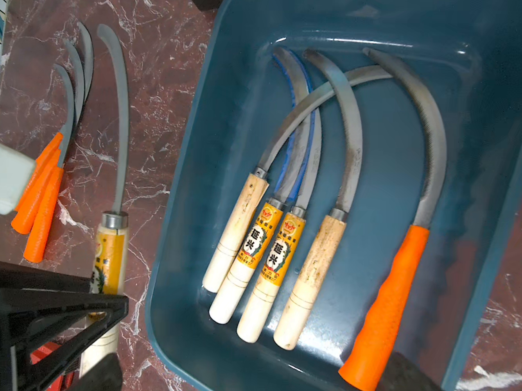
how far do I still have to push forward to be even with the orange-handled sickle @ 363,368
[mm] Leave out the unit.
91
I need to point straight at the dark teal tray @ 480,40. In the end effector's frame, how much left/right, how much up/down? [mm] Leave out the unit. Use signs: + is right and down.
[185, -112]
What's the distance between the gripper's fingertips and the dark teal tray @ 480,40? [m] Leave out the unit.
0.289
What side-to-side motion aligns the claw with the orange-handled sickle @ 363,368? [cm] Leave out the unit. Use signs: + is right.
9.8
